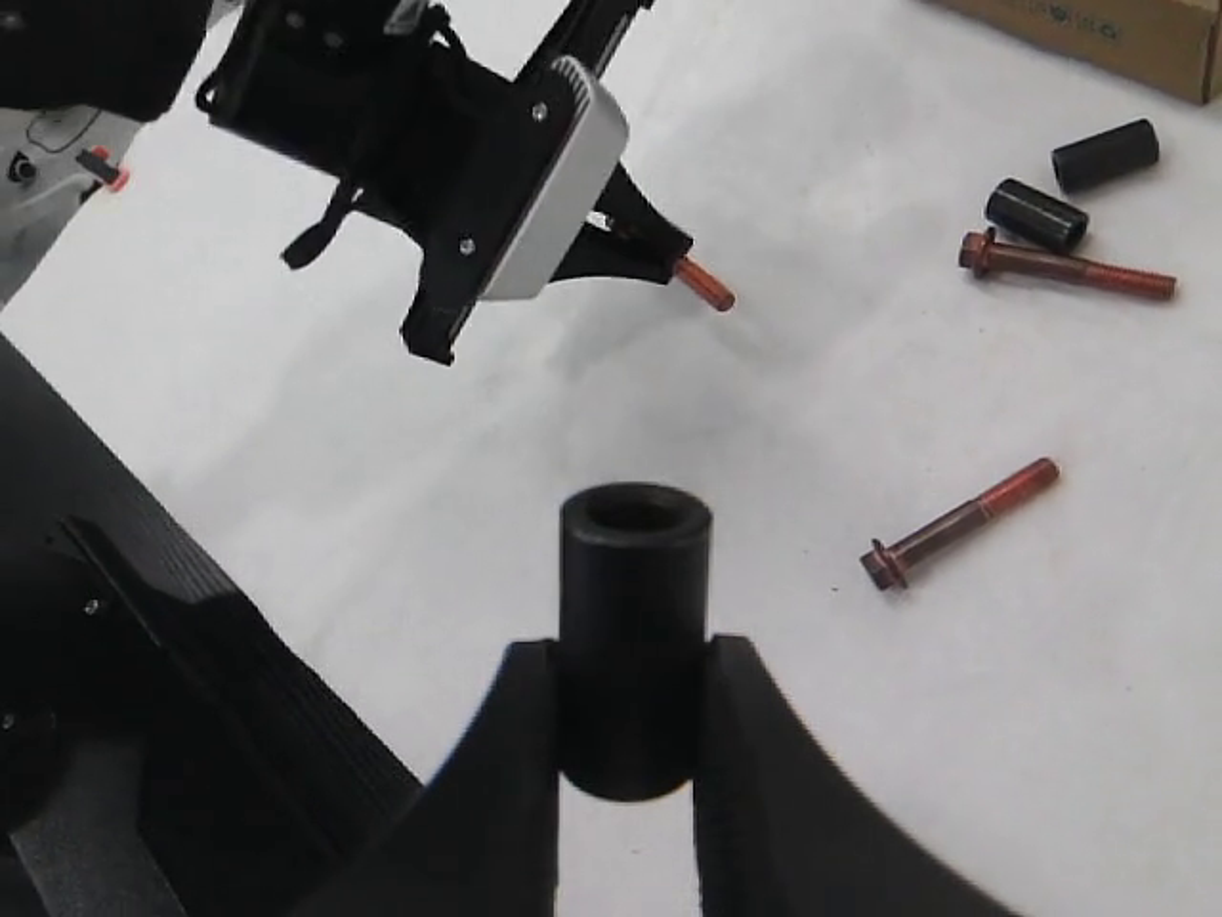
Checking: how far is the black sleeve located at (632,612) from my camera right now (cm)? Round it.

Roughly 10 cm.

